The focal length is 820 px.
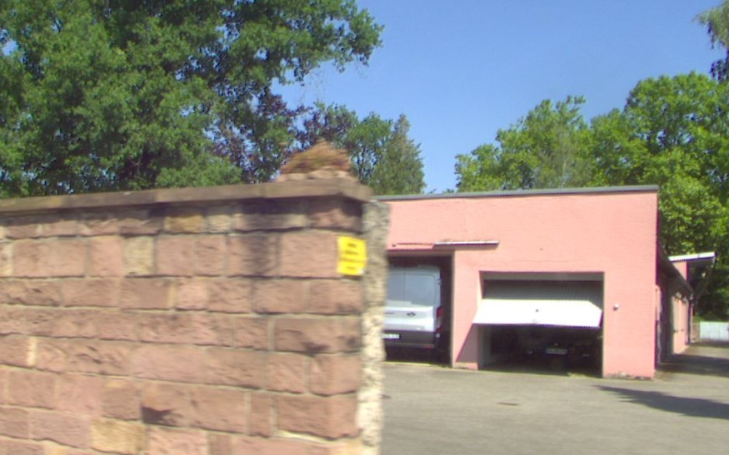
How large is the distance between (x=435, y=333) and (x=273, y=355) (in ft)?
56.6

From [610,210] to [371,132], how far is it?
1615 inches

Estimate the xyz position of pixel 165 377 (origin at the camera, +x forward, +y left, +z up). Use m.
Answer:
(4.91, 1.23, -0.89)

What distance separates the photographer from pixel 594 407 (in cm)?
1402

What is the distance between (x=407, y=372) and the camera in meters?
19.3

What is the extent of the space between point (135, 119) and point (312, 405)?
21.6m

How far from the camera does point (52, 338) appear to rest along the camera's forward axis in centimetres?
528

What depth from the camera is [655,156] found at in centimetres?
8418

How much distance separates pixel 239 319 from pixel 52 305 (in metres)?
1.51

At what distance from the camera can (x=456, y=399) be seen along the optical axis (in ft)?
46.1

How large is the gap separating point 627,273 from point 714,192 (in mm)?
62965

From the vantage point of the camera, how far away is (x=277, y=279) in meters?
4.66

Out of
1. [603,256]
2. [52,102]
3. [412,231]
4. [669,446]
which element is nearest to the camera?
[669,446]

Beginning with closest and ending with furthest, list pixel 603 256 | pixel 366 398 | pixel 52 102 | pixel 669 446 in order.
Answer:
pixel 669 446 → pixel 366 398 → pixel 603 256 → pixel 52 102

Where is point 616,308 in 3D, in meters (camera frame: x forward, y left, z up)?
(18.98, -5.41, -1.74)

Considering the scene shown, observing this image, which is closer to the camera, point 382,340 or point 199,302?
point 199,302

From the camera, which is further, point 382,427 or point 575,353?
point 575,353

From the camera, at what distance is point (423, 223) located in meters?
20.8

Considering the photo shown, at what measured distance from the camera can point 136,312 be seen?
16.4ft

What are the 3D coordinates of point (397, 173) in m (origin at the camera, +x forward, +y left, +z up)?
(51.49, -1.89, 3.15)

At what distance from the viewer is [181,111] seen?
24.8 meters

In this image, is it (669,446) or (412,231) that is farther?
(412,231)

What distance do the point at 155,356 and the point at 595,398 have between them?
462 inches
